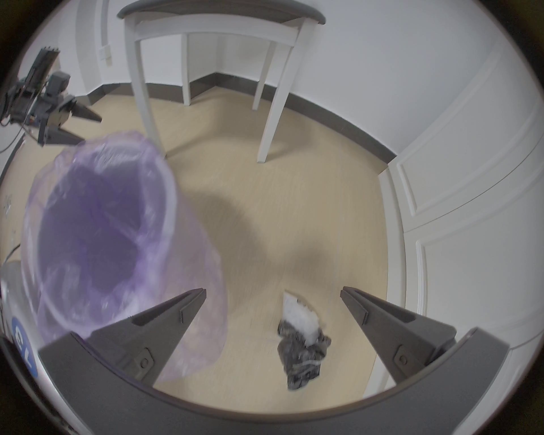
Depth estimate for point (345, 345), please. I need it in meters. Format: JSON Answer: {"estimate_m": 0.31}
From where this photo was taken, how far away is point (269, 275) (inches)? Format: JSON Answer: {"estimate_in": 14}
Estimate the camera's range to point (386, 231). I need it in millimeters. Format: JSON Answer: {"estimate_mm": 525}
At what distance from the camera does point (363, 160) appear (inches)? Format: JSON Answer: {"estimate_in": 28}
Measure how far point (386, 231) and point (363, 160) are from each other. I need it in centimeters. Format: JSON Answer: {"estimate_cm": 42}
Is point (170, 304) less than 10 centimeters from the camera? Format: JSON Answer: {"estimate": true}
